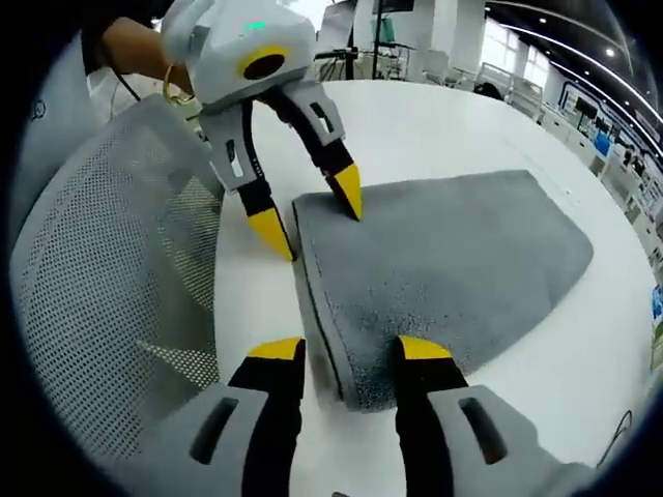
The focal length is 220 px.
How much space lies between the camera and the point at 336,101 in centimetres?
43.6

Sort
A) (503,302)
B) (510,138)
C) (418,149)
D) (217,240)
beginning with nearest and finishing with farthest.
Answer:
(503,302) < (217,240) < (418,149) < (510,138)

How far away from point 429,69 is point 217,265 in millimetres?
3802

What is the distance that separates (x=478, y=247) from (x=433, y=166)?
14.4cm

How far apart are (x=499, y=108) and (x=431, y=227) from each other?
0.92 meters

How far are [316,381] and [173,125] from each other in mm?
309

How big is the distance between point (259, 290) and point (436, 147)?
0.31m

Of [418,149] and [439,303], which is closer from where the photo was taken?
[439,303]

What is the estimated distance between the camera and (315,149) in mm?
155

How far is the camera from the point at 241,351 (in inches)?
5.10

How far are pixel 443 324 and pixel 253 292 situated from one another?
0.465 feet

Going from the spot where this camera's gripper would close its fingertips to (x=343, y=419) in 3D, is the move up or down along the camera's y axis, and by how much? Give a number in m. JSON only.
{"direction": "down", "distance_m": 0.056}

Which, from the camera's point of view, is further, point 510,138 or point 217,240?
point 510,138

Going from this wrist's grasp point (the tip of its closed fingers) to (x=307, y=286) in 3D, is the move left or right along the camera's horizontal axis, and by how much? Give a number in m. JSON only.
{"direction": "left", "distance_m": 0.039}

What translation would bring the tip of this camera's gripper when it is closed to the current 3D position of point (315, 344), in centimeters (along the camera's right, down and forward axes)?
(-3.0, 1.4, 0.9)

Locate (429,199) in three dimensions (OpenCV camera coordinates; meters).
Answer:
(0.084, -0.041, 0.200)

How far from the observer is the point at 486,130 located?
38.6 cm

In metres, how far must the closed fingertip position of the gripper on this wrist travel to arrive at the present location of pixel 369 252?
0.06

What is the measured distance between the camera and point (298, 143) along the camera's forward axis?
300mm

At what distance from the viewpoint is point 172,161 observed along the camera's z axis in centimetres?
18.4

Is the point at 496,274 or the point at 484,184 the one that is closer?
the point at 496,274

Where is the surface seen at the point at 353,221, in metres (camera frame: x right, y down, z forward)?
(0.009, -0.017, 0.181)

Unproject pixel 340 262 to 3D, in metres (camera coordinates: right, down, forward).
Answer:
(-0.002, 0.015, 0.156)

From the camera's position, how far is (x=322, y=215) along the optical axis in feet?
0.60

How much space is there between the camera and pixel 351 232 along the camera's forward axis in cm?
17.4

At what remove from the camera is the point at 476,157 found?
0.29 meters

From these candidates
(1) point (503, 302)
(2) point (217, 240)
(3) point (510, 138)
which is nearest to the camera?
(1) point (503, 302)
